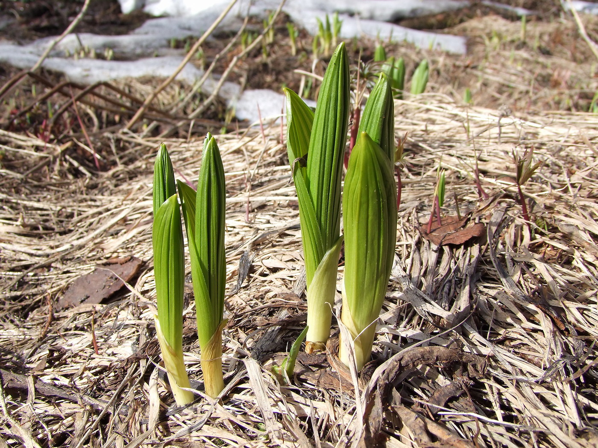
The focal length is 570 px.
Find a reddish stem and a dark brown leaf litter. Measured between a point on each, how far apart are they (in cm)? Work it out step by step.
Reddish stem: pixel (353, 133), depth ≈ 39.9 cm
Dark brown leaf litter: pixel (100, 282), depth ≈ 40.0 cm
Offset across the image ≈ 20.7 cm
Depth offset = 40.0 − 39.9 = 0.1 cm
Total distance = √(offset across the image² + depth offset²) = √(20.7² + 0.1²) = 20.7 cm
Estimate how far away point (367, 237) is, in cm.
25.2
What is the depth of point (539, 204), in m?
0.39
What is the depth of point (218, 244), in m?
0.26
